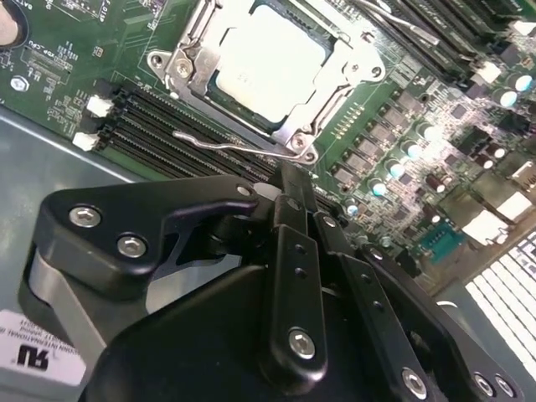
I'm about to grab the cpu. How wide is it in cm? 4.9
I'd like to know which is nearer the camera: the cpu or the lever. cpu
